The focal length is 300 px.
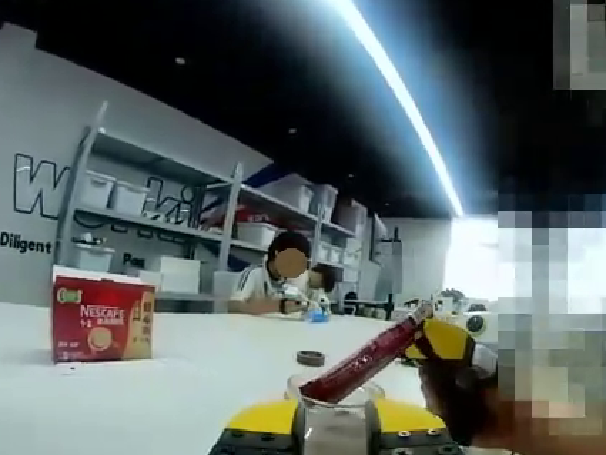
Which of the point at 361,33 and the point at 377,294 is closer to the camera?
the point at 361,33

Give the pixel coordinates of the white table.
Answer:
(26, 415)

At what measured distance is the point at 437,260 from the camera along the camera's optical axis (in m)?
4.70

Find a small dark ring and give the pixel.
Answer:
(311, 355)

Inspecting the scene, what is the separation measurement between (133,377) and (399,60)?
257.6 centimetres

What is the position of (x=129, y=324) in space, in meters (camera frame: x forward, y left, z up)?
(0.553, 0.385, -0.193)

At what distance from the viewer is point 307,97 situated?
9.326ft

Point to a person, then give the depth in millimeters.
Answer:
(285, 277), 1762 millimeters

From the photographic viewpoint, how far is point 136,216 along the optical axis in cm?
210.8

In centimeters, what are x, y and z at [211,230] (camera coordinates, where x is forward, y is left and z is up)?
(324.4, 101.2, -1.5)

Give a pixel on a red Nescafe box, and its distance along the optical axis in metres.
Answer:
(103,318), 0.502 metres

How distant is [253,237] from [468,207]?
3.76m

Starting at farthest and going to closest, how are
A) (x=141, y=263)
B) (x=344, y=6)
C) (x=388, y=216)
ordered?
(x=388, y=216) > (x=141, y=263) > (x=344, y=6)

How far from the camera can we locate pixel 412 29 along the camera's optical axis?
5.760 feet

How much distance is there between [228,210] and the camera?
9.188ft

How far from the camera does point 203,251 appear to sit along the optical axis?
3.25m

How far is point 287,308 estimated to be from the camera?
1707mm

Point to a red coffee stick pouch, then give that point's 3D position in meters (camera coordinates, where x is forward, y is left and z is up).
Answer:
(364,361), at (0.169, -0.036, -0.082)

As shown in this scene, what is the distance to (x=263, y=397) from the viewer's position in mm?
502

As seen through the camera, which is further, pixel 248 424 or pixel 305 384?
pixel 305 384

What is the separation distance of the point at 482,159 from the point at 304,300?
9.922 feet

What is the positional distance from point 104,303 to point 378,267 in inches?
86.96
